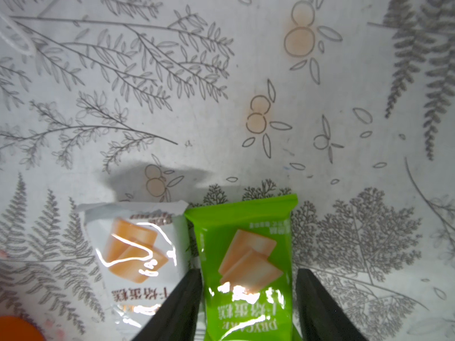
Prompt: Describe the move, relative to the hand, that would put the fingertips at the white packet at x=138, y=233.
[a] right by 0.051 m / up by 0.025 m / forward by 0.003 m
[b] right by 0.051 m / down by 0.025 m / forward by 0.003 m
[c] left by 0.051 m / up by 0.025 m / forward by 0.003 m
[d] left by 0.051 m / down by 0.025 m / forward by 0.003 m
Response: [c]

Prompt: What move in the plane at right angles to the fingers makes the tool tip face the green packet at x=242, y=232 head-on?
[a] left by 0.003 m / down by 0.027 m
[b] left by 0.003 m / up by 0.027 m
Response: [b]

